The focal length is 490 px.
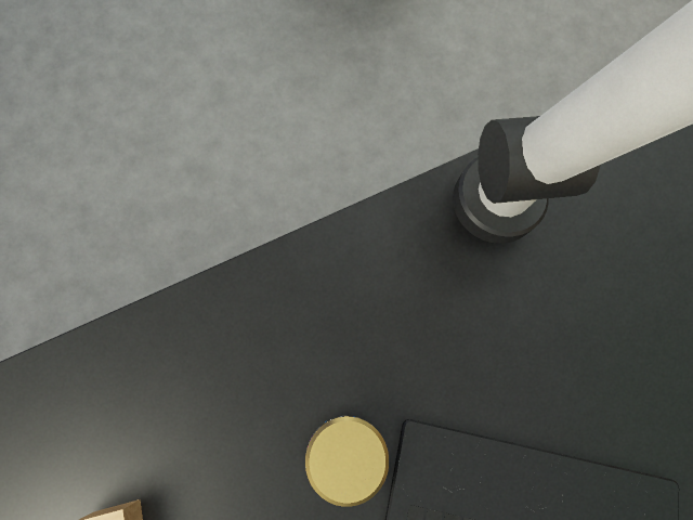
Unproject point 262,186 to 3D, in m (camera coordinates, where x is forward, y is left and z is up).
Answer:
(1.596, 0.272, 0.237)

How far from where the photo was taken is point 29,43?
5.545ft

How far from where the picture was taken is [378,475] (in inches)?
19.38

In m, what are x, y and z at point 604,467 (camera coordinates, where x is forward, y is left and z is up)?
(0.528, -0.277, -0.222)

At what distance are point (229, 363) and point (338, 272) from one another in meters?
0.161

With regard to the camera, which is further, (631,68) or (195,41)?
(195,41)

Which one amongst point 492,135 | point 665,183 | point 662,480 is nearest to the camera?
point 492,135

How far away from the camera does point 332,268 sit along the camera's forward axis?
58.3 cm

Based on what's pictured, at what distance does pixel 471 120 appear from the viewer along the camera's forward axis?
1.702 meters

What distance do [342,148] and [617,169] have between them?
110.3 cm

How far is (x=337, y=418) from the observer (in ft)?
1.665

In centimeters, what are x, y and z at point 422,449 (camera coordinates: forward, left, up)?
(52.3, -8.1, -20.1)

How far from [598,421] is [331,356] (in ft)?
1.008

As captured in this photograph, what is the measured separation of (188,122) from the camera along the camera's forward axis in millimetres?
1643

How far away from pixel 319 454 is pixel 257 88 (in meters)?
1.459

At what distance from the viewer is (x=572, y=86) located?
1.762 meters

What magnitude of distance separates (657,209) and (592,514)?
37.4 centimetres

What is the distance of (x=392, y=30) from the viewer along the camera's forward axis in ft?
5.852

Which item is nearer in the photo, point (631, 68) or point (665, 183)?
point (631, 68)

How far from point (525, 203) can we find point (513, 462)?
0.910 ft

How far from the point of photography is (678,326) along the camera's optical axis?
23.07 inches

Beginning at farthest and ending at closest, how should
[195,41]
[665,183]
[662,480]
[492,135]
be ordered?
[195,41], [665,183], [662,480], [492,135]

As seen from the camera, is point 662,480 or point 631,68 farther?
point 662,480
